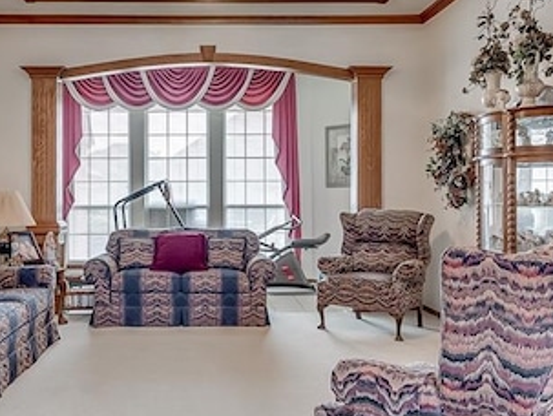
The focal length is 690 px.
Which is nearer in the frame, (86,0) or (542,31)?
(542,31)

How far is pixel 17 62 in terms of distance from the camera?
6707 millimetres

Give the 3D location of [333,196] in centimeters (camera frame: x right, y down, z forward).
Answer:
(70, -17, 895)

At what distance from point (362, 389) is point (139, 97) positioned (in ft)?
21.4

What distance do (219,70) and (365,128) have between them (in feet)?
7.44

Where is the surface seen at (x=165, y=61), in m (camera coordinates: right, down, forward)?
(-1.16, -1.53, 6.94)

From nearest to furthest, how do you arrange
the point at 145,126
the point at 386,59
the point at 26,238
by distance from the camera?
the point at 26,238
the point at 386,59
the point at 145,126

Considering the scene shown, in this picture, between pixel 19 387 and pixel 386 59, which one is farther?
pixel 386 59

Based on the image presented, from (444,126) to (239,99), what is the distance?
125 inches

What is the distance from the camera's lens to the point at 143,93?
836 cm

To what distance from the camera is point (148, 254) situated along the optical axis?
6.37 metres

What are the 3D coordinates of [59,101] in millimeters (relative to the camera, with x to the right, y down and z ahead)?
(-2266, -1112, 6889)

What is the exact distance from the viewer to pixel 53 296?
5751mm

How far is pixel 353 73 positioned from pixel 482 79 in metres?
2.21

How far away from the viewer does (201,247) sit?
20.9 feet

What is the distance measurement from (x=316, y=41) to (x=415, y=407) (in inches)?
207

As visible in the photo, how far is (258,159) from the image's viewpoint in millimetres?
9109

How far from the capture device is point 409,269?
19.7 feet

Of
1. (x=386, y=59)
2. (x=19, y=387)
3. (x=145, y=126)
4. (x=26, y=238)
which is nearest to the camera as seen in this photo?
(x=19, y=387)

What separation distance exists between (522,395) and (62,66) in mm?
5809

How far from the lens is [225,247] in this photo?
6.46 m

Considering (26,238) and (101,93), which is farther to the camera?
(101,93)

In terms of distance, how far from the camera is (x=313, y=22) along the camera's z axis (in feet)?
23.0
